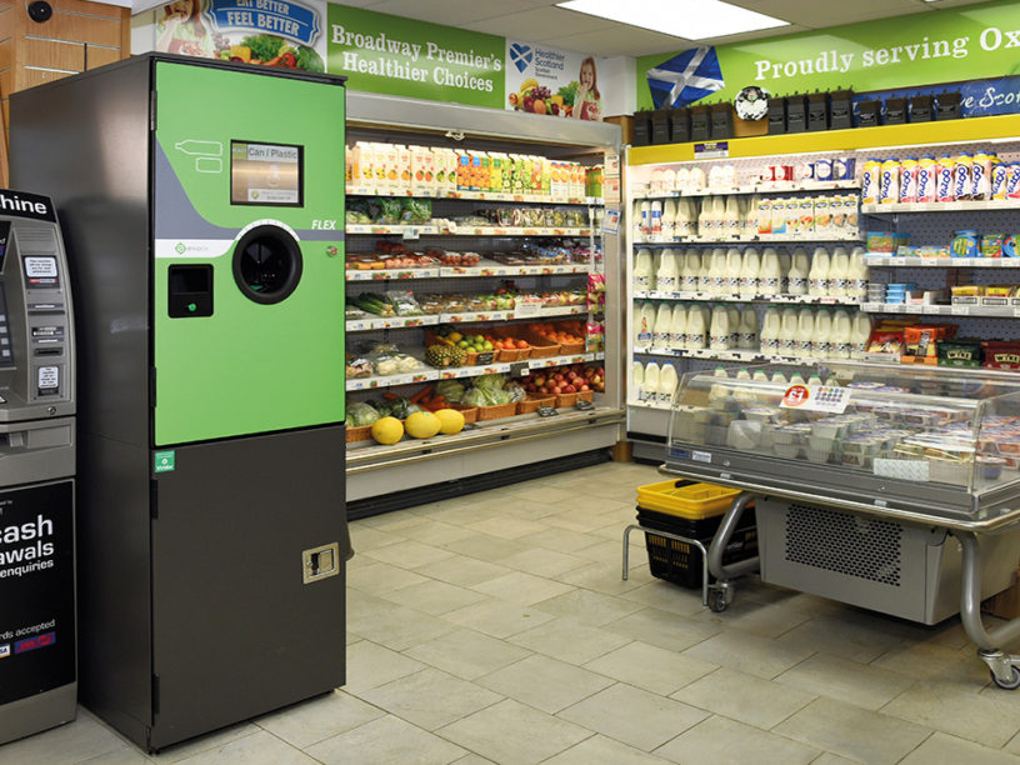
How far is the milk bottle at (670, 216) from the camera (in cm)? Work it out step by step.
Opposite edges: (670, 199), (667, 239)
Physical span ≈ 31.2 cm
Span in pixels = √((670 - 667)² + (239 - 199)²) = 40 px
Focal length ≈ 1030 px
Depth = focal length · physical span / span in pixels = 1030 · 31.2 / 40 = 803.4 cm
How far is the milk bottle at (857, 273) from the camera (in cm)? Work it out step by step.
Opposite edges: (858, 246), (855, 299)
Physical span ≈ 35.8 cm
Span in pixels = √((858 - 855)² + (299 - 246)²) = 53 px
Depth = focal length · physical span / span in pixels = 1030 · 35.8 / 53 = 695.7 cm
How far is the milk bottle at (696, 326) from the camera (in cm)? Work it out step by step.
Opposite edges: (697, 303), (695, 349)
Physical span ≈ 35.4 cm
Span in pixels = √((697 - 695)² + (349 - 303)²) = 46 px
Depth = focal length · physical span / span in pixels = 1030 · 35.4 / 46 = 792.7 cm
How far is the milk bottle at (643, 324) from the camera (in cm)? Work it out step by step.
Opposite edges: (645, 302), (644, 347)
Physical span ≈ 36.5 cm
Span in pixels = √((645 - 644)² + (347 - 302)²) = 45 px
Depth = focal length · physical span / span in pixels = 1030 · 36.5 / 45 = 835.4 cm
